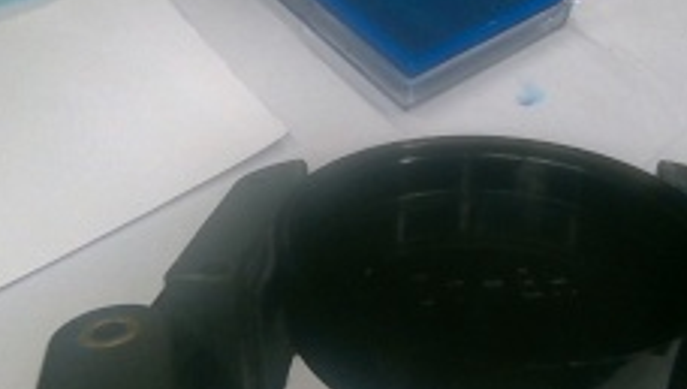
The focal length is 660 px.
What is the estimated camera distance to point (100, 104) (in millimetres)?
218

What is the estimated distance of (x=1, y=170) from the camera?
20.1 centimetres

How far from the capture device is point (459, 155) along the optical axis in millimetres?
115

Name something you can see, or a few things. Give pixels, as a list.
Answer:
- round black cap [498, 284]

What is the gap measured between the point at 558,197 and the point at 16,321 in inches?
5.33

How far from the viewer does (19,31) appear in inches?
9.39

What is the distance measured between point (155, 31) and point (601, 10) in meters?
0.175

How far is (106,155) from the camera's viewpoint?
0.674 ft

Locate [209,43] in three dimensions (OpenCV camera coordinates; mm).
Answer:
(-46, -53, 238)

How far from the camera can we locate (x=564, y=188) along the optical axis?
4.35 inches

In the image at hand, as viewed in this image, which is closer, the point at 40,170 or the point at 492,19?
the point at 40,170

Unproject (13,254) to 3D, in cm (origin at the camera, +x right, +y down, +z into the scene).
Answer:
(-8.5, 1.6, 18.3)

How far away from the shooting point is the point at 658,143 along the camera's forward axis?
0.705 ft

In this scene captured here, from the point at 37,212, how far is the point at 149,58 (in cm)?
6.8

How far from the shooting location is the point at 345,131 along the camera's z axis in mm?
214

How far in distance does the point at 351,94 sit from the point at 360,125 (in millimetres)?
14

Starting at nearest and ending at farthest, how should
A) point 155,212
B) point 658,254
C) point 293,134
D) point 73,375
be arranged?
point 73,375 → point 658,254 → point 155,212 → point 293,134

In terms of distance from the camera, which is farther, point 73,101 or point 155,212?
point 73,101
